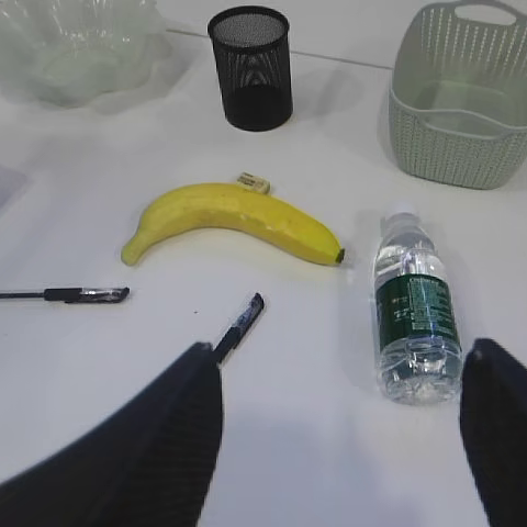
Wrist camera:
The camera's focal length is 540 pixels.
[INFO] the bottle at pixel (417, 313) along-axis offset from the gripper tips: 0.236 m
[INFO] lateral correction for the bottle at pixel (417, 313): right
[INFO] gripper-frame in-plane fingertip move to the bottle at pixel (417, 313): right: 0.062 m and down: 0.137 m
